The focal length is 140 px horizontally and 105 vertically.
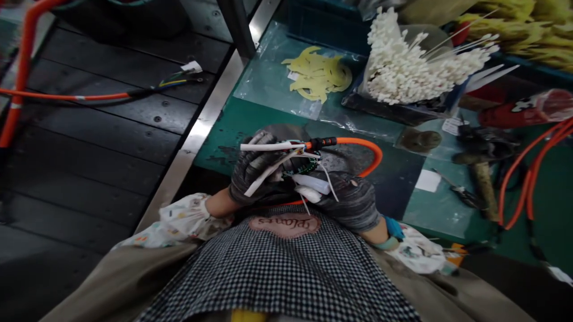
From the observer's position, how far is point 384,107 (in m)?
0.292

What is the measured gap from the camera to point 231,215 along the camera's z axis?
304 millimetres

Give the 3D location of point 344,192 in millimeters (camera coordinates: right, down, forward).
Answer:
(80, 55, 186)

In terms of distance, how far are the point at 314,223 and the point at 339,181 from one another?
116mm

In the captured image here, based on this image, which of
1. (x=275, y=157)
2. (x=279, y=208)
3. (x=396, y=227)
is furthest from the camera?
(x=279, y=208)

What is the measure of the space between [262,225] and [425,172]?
0.398m

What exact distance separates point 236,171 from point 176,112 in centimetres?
27.4

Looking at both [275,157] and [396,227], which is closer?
[275,157]

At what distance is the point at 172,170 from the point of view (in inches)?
12.89

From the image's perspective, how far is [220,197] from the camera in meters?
0.254

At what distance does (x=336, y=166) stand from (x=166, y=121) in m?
0.421

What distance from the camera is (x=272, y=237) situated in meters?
0.196

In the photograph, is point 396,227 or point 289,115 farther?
point 289,115

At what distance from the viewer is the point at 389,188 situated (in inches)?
13.06

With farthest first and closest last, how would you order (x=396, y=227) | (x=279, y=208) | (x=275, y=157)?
(x=279, y=208)
(x=396, y=227)
(x=275, y=157)

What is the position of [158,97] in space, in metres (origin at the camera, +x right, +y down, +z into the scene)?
(-0.290, -0.198, 0.323)

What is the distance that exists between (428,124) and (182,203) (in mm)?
581

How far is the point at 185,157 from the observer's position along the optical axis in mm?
325

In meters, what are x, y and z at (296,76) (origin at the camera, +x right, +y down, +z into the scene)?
(0.027, -0.261, 0.325)

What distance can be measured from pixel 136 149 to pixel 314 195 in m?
0.428

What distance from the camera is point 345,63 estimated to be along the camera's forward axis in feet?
1.079

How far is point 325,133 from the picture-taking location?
1.078 ft
